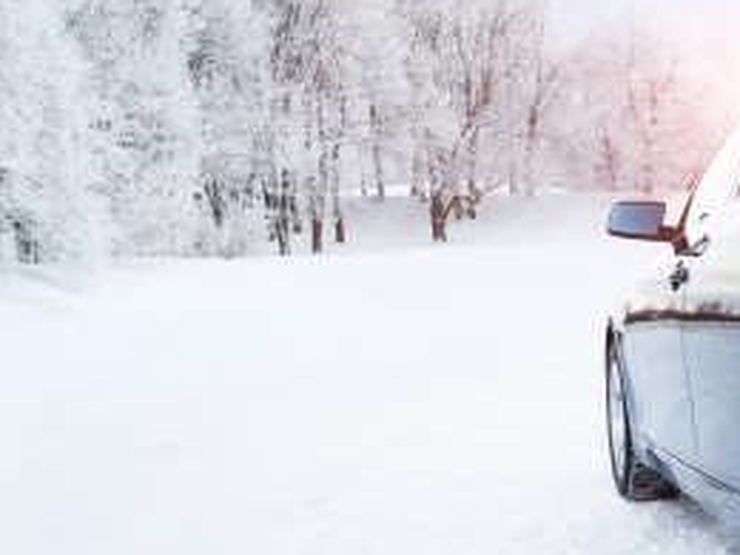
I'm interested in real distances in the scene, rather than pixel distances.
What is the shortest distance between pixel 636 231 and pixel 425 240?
3522 centimetres

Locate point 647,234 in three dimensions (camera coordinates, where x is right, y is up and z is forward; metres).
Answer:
(1.11, 0.17, 4.48)

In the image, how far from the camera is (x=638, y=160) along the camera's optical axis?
164 ft

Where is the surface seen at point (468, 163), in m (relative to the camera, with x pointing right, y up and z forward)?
(3.40, 3.90, 39.32)

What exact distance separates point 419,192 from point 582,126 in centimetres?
1404

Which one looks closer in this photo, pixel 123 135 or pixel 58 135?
pixel 58 135

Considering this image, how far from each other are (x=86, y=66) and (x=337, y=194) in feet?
52.4

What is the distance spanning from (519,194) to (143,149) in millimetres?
17757

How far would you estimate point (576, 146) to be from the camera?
50.5 m

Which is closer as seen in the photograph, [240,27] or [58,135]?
[58,135]

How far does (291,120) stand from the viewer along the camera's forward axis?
112 ft

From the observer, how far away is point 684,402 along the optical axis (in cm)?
365

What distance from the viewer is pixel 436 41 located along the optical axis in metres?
40.3

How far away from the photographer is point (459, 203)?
41158 mm

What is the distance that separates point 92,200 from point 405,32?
19073mm

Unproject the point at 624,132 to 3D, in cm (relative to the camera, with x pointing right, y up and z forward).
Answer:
(1134, 650, 5021)

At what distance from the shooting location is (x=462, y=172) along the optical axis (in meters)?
39.2

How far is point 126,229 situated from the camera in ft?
88.7

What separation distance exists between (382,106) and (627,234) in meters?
32.4

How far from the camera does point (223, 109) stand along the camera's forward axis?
33.3m
